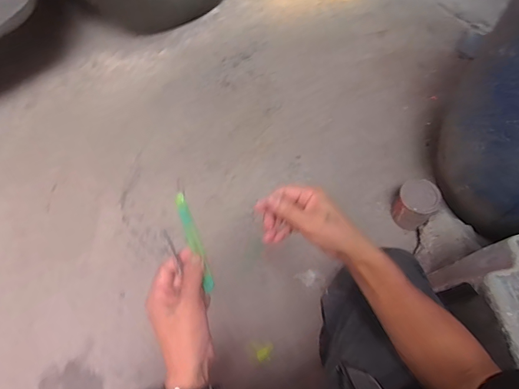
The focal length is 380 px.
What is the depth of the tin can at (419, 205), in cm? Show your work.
Edges: (391, 204), (441, 204)
Actual span ~ 13.6 cm
Span in pixels = 441 - 391 = 50 px
Depth = focal length * actual span / span in pixels = 380 * 13.6 / 50 = 103.4 cm
